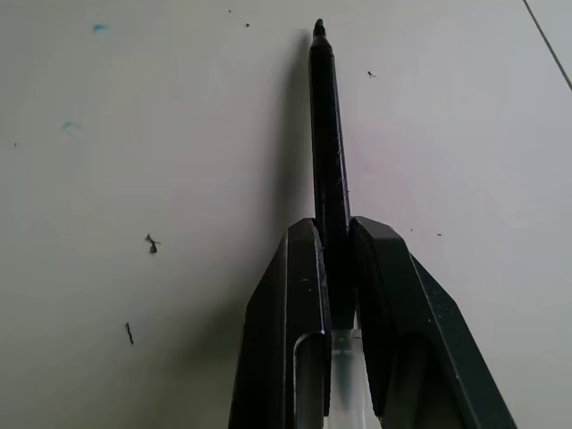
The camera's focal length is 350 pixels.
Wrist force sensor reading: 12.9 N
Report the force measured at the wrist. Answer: 12.9 N
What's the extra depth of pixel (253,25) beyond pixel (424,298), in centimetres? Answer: Around 6.9cm deeper.
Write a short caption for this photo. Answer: Gripper holding a marker above a white surface
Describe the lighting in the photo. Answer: Dim and soft, with blurry shadows
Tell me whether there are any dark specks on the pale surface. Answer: Yes, several dark specks are on the surface.
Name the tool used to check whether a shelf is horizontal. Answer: A spirit level
